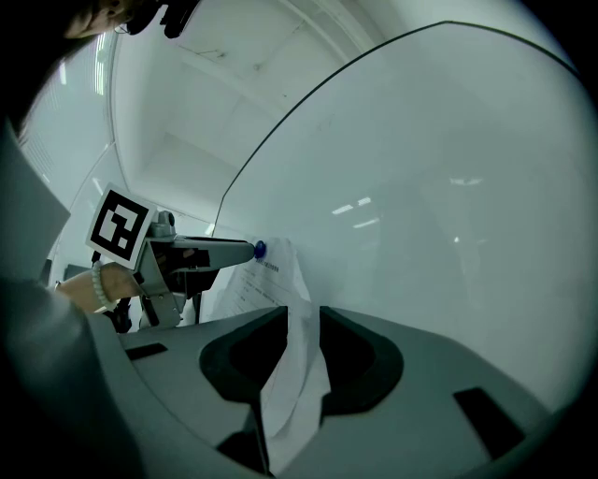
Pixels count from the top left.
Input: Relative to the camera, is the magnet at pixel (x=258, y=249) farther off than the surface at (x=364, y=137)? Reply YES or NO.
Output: YES
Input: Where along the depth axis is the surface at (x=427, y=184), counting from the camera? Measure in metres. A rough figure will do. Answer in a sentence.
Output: From the lens, the surface at (x=427, y=184) is about 0.08 m away.
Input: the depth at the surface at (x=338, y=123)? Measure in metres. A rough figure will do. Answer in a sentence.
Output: The surface at (x=338, y=123) is at a depth of 0.17 m.
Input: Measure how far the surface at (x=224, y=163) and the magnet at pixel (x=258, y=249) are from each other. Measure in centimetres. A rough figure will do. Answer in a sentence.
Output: Measured in 3D, the distance from the surface at (x=224, y=163) to the magnet at pixel (x=258, y=249) is 343 cm.
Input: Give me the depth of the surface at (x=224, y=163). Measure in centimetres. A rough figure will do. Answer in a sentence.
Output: The distance from the camera to the surface at (x=224, y=163) is 271 cm.
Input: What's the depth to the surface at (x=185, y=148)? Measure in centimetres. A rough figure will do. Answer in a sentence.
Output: The camera is separated from the surface at (x=185, y=148) by 214 cm.
